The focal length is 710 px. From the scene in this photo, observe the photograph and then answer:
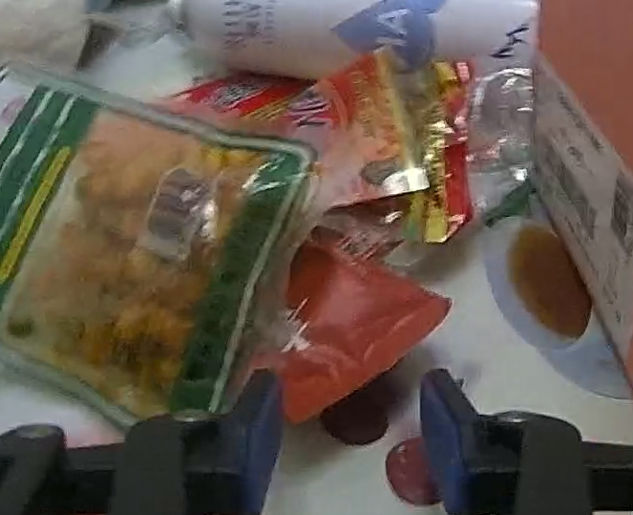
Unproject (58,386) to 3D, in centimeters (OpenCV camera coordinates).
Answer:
(-8.6, 4.4, 22.4)

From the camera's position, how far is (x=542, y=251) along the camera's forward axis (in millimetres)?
241

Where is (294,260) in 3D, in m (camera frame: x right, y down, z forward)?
(-0.007, 0.001, 0.214)

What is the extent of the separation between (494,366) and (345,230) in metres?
0.07

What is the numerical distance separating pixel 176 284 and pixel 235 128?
0.179 feet

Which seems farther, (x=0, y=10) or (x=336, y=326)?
(x=0, y=10)

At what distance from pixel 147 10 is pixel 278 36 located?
0.17 meters

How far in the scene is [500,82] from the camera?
260mm

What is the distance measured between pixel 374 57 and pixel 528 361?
13.6cm

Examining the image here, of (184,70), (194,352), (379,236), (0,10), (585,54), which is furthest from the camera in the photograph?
(184,70)

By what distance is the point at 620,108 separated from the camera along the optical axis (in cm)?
16.5

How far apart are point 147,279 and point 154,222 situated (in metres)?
0.02

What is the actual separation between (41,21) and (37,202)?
0.375ft

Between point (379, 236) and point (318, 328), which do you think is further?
point (379, 236)

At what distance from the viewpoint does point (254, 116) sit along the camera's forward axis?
32.9cm

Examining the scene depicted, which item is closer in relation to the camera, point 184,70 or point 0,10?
point 0,10

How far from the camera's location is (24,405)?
219 millimetres

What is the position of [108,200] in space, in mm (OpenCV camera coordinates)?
(-69, -18, 227)

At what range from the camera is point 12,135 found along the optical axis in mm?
250

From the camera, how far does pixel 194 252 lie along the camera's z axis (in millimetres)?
208

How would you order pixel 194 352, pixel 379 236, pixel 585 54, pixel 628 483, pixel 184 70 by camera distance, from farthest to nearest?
pixel 184 70, pixel 379 236, pixel 194 352, pixel 585 54, pixel 628 483

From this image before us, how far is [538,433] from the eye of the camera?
9.1 cm

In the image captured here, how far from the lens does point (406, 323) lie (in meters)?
0.20
